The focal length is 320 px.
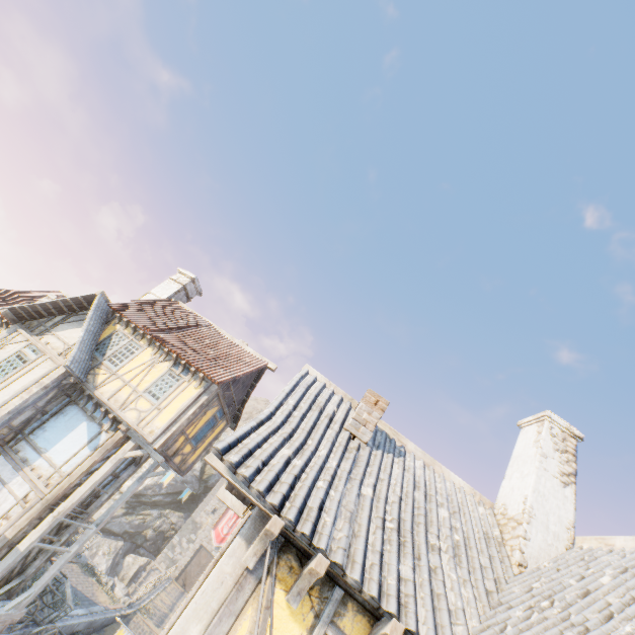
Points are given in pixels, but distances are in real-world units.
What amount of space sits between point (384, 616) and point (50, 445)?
43.2 ft

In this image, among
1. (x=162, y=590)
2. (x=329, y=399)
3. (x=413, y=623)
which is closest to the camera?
(x=413, y=623)

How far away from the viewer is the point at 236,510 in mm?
7772

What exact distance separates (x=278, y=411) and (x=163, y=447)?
330 inches

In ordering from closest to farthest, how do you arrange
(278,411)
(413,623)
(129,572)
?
(413,623), (278,411), (129,572)

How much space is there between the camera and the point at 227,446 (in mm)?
4186

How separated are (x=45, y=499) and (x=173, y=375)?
17.6 feet

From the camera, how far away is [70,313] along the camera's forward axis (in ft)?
47.6

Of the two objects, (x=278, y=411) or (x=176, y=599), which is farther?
(x=176, y=599)

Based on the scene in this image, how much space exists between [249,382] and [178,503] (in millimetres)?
35602

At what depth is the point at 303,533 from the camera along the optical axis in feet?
12.3

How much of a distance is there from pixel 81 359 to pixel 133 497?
35.3 meters

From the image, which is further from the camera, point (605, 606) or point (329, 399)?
point (329, 399)

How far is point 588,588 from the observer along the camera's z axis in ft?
13.8

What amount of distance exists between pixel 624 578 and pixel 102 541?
47.3 m

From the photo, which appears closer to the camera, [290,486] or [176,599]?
[290,486]

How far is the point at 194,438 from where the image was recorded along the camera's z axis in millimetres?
13561

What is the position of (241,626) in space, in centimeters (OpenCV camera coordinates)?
(-84, 343, 357)

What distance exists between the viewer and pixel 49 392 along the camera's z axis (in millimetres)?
12037

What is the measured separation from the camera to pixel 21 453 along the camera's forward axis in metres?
11.4

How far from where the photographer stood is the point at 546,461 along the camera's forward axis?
22.2 feet

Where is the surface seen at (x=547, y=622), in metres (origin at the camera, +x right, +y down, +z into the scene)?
(2.66, 3.53, 3.74)

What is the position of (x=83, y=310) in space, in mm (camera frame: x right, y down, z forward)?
(-10594, -279, 14643)
